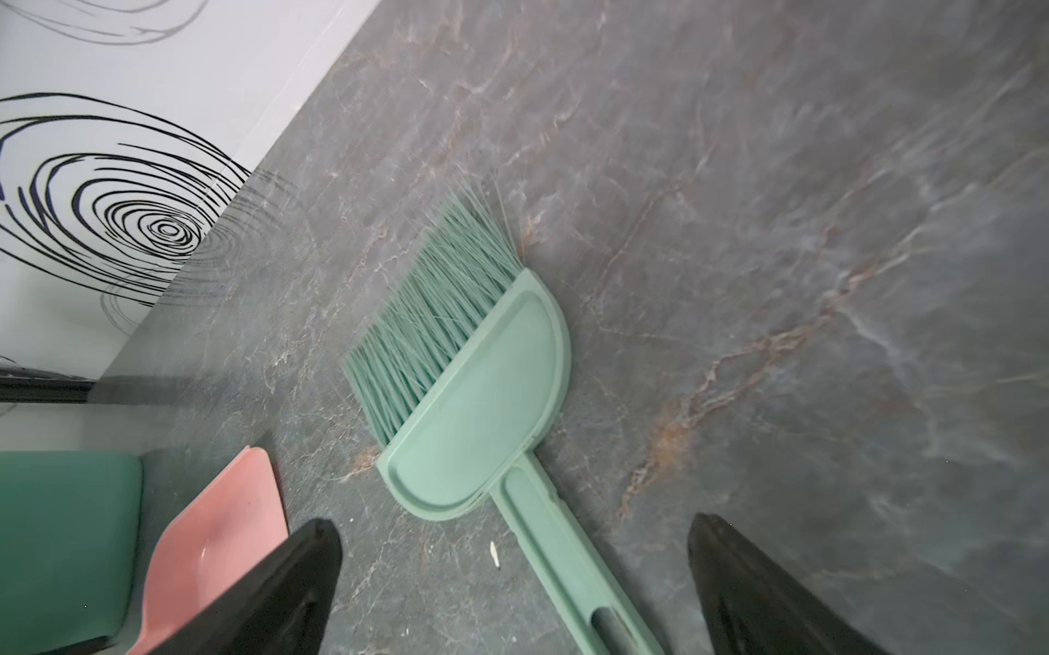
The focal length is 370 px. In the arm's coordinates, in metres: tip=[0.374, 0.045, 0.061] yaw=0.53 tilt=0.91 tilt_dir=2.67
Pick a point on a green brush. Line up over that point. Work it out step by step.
Green brush: at (460, 362)
Spot straight below the gripper: (587, 503)
Error right in the picture ≈ -0.057 m
Error up in the picture ≈ 0.054 m
Picture right, in the arm's axes = (cos(yaw), sin(yaw)) = (cos(0.53), sin(0.53)) = (0.863, 0.506)
Picture up, in the arm's axes = (-sin(yaw), cos(yaw)) = (-0.506, 0.863)
Move = error right · picture right + error up · picture up = -0.057 · (0.863, 0.506) + 0.054 · (-0.506, 0.863) = (-0.077, 0.018) m
New position = tip + move = (0.374, 0.045) + (-0.077, 0.018) = (0.297, 0.063) m
Length of the move = √((-0.077)² + 0.018²) = 0.079 m
Lined up already (within 0.02 m)? 0.079 ≥ 0.02, so no
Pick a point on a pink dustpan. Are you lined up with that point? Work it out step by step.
Pink dustpan: at (231, 526)
Spot straight below the gripper: (587, 503)
Error right in the picture ≈ -0.277 m
Error up in the picture ≈ -0.037 m
Picture right, in the arm's axes = (cos(yaw), sin(yaw)) = (cos(0.53), sin(0.53)) = (0.863, 0.506)
Picture up, in the arm's axes = (-sin(yaw), cos(yaw)) = (-0.506, 0.863)
Move = error right · picture right + error up · picture up = -0.277 · (0.863, 0.506) + (-0.037) · (-0.506, 0.863) = (-0.220, -0.172) m
New position = tip + move = (0.374, 0.045) + (-0.220, -0.172) = (0.154, -0.127) m
Length of the move = √((-0.220)² + (-0.172)²) = 0.279 m
Lined up (within 0.02 m)? 0.279 ≥ 0.02, so no
